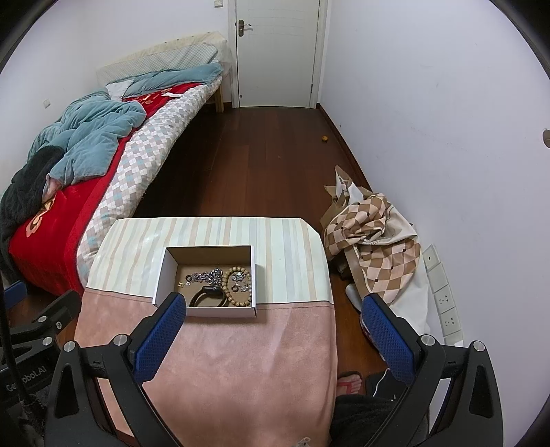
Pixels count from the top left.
Determine the distance from the striped cloth at 206,230 to the pink cloth at 241,361.
A: 12.1 inches
B: 6.0 inches
A: 12.1 inches
Kindly provide the distance between the surface at 268,163 and the box at 162,272.
A: 101.0 inches
B: 10.2 inches
C: 47.0 inches
D: 21.9 inches
C: 47.0 inches
From the camera's point of view, is the striped cloth at 206,230 or the box at 162,272 farther away?
A: the striped cloth
B: the box
A: the striped cloth
How far away from the viewer does the surface at 288,86 sit?
A: 73.8 inches
B: 51.1 inches
C: 35.4 inches
A: 73.8 inches
camera to the pink cloth at 241,361 distance pls
A: 12.9 inches
B: 7.5 inches
A: 12.9 inches
Tell me the distance between the camera and the surface at 288,172.
A: 85.8 inches
B: 225.1 inches
C: 53.0 inches
D: 139.0 inches
C: 53.0 inches
Work out how far the surface at 402,275 is from the camera's viewpoint.
A: 25.7 inches
B: 40.3 inches
C: 63.1 inches
D: 16.4 inches
A: 25.7 inches
